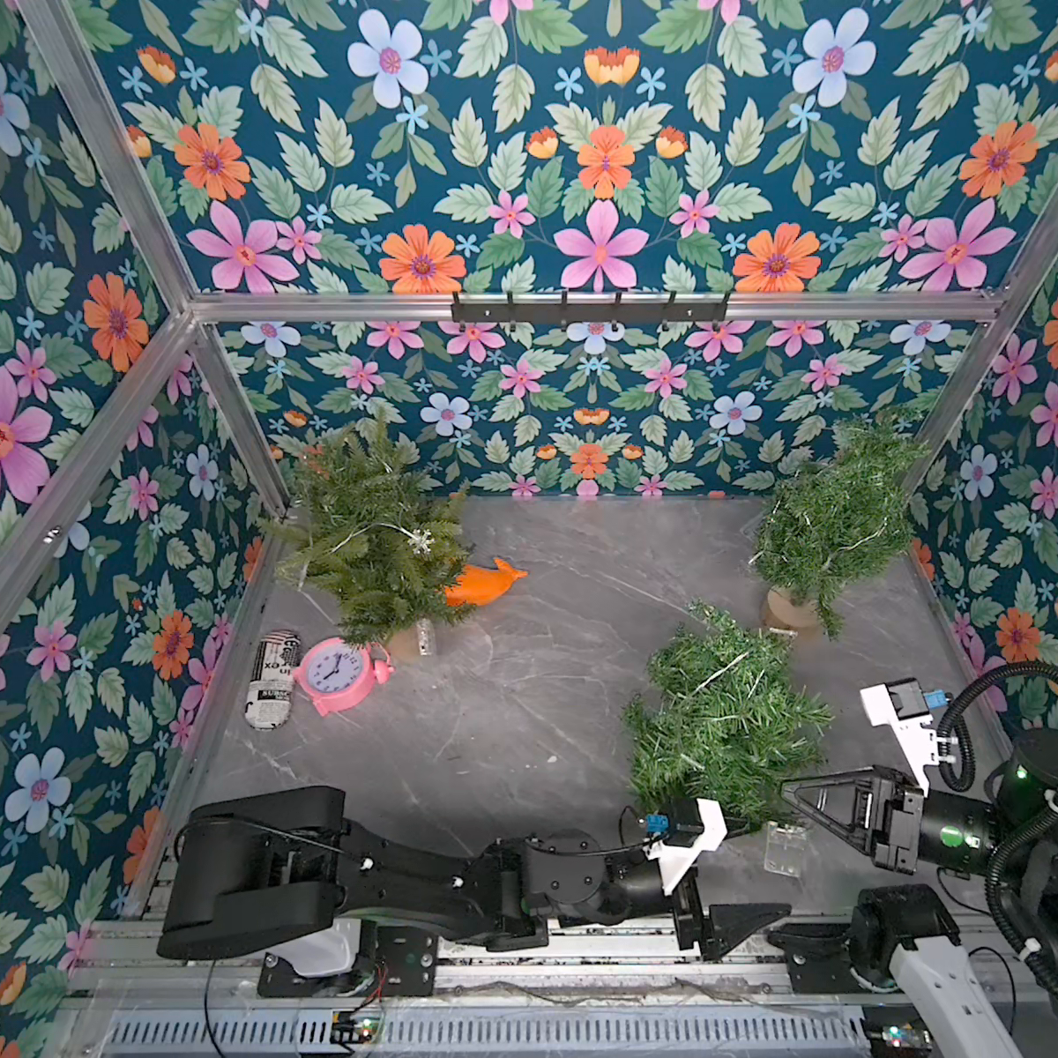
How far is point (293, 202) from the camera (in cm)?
84.6
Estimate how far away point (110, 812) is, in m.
0.821
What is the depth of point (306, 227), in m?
0.872
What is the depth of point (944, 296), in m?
0.949
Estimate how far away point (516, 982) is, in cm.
74.4
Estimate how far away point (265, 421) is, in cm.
112.9
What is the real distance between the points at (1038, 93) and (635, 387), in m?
0.599
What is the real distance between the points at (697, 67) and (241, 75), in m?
0.522
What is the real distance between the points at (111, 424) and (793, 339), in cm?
95.8
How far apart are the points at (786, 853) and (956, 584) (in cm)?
58.1
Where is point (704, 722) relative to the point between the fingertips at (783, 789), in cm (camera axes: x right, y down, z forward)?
-5.5, -4.4, 5.6
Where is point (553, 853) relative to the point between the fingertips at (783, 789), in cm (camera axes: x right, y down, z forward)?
-20.0, 4.3, -2.6
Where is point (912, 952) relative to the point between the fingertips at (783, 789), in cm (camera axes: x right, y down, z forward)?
15.0, 18.3, 6.7
